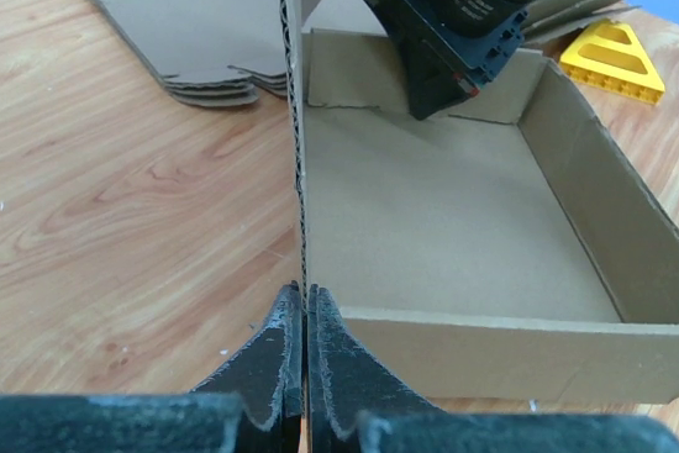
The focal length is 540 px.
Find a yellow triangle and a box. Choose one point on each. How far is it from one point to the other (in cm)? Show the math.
Yellow triangle: pixel (605, 61), depth ≈ 52.7 cm
Box: pixel (504, 261), depth ≈ 32.6 cm
Difference in the image plane ≈ 25.7 cm
Depth difference = 52.7 - 32.6 = 20.1 cm
Total distance = sqrt(difference in the image plane^2 + depth difference^2) = sqrt(25.7^2 + 20.1^2) = 32.6 cm
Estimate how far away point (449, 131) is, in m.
0.406
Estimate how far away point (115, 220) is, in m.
0.331
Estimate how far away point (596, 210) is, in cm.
33.5
